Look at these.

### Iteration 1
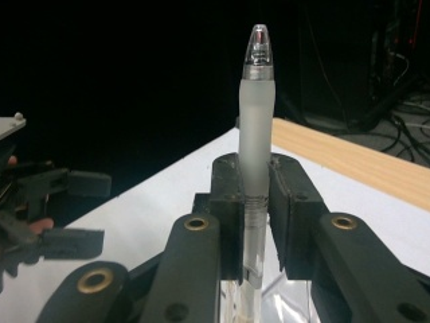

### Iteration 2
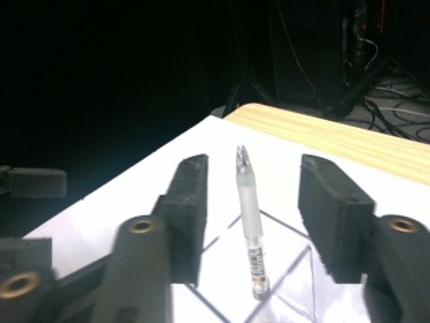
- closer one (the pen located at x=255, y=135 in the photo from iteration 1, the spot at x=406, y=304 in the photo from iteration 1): the spot at x=406, y=304 in the photo from iteration 1
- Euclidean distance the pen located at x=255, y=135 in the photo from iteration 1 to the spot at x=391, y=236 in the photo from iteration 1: 0.267 m
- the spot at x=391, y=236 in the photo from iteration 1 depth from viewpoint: 0.293 m
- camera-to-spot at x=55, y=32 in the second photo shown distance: 0.518 m
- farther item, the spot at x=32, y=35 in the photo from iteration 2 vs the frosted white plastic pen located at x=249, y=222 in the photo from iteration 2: the spot at x=32, y=35 in the photo from iteration 2
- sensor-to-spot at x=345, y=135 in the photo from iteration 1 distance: 1.524 m
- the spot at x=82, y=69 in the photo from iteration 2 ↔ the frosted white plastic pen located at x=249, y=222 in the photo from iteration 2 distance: 0.518 m
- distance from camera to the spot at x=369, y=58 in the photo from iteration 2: 1.650 m
